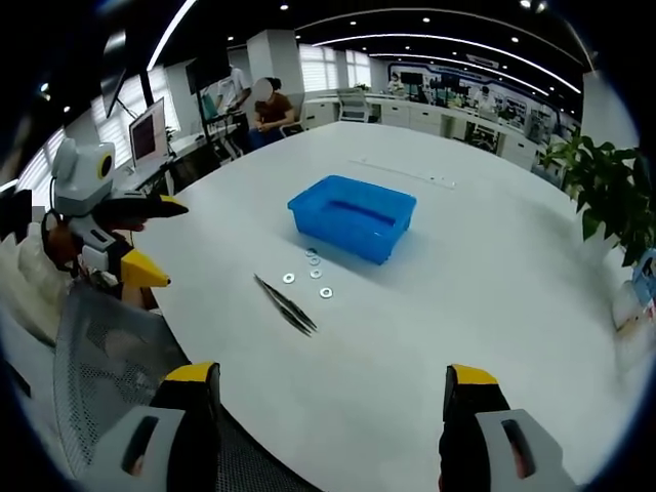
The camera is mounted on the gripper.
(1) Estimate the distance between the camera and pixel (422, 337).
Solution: 21.5cm.
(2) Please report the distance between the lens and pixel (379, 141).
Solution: 69.0cm.
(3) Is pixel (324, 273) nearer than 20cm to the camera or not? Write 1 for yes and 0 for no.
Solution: 0
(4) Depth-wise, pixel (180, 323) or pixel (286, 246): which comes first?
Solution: Pixel (180, 323).
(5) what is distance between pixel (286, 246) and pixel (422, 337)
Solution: 23.3cm.
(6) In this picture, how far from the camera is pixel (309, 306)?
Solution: 25.6cm.
